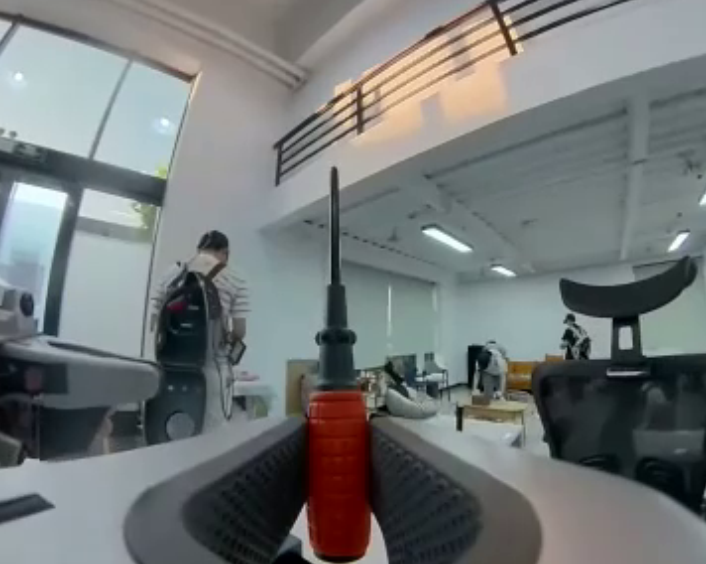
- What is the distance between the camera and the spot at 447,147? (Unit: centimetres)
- 197.2 centimetres.
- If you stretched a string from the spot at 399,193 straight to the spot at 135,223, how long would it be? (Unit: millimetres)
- 3011 millimetres.
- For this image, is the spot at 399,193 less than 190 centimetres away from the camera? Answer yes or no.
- No.
